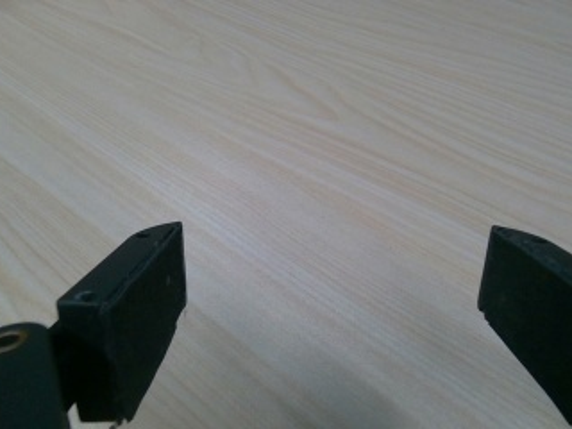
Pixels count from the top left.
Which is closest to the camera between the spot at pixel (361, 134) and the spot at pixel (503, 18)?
spot at pixel (361, 134)

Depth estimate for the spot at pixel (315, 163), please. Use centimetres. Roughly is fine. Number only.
20

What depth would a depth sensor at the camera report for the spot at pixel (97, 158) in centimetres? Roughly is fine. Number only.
20

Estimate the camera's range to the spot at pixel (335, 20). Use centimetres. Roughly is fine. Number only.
30

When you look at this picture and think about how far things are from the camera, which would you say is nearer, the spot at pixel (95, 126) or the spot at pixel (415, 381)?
spot at pixel (415, 381)

